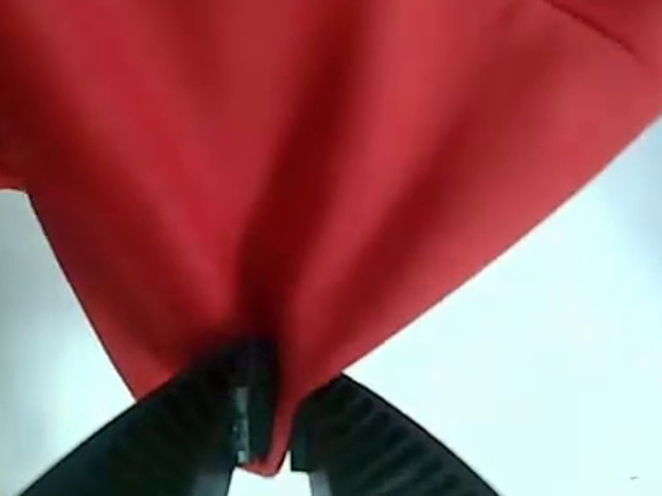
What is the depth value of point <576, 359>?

7 inches

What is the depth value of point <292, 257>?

6 inches

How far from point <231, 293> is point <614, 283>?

3 inches

